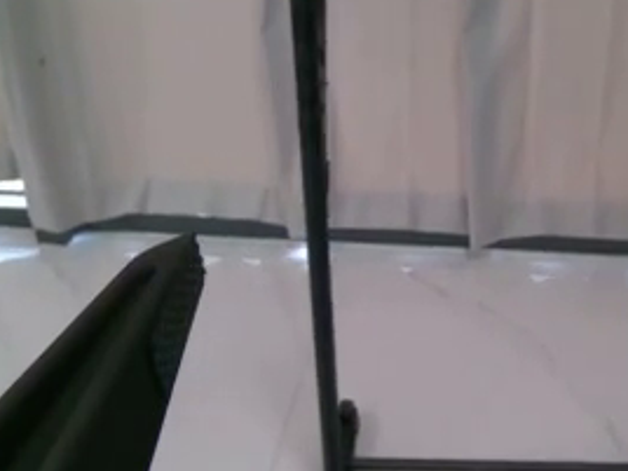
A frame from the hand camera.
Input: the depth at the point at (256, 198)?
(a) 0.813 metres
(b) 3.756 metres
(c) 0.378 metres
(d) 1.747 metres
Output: (d)
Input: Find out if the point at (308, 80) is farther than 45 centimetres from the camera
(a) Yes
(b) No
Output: (a)
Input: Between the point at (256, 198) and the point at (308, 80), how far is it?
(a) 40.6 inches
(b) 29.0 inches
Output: (a)
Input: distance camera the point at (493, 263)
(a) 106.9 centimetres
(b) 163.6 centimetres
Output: (b)
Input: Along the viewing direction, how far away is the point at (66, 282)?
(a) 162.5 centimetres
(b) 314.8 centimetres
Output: (a)
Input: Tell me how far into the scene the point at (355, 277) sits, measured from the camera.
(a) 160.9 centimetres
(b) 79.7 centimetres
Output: (a)
